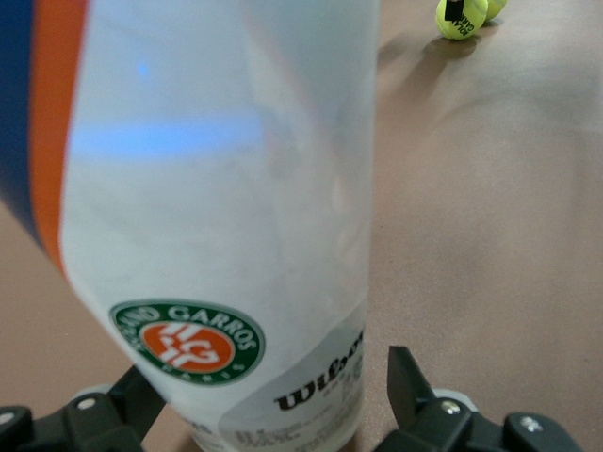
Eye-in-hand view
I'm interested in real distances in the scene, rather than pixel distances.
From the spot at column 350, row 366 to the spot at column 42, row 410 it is 171 mm.
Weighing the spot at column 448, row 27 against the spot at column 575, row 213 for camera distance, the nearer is the spot at column 575, row 213.
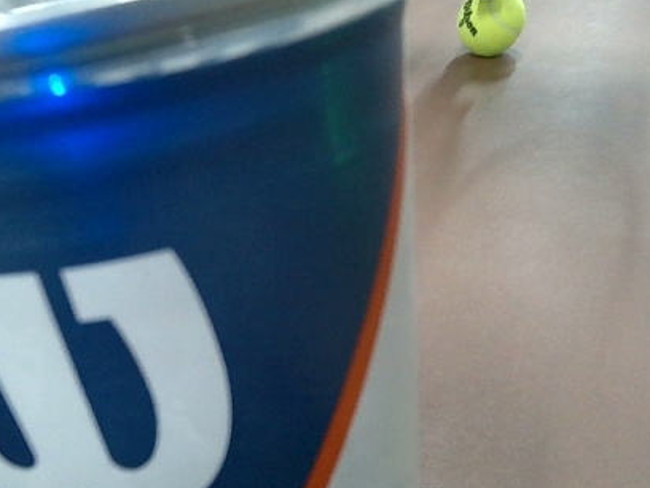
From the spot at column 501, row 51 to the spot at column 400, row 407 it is 667 mm.
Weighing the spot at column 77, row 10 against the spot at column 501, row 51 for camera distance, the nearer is the spot at column 77, row 10.
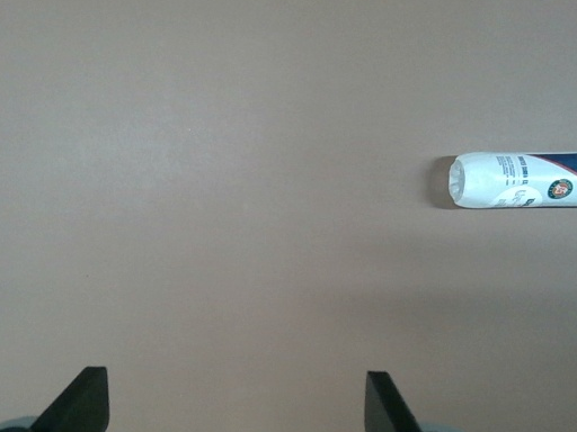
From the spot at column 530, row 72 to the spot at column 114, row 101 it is 595 mm.
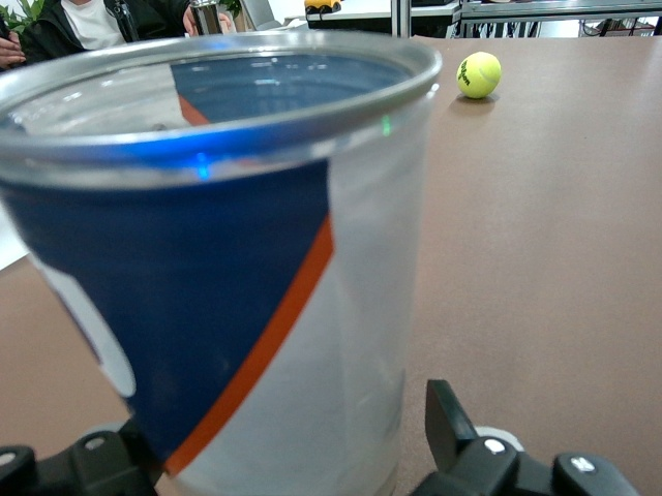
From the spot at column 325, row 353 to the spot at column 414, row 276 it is 224 mm.
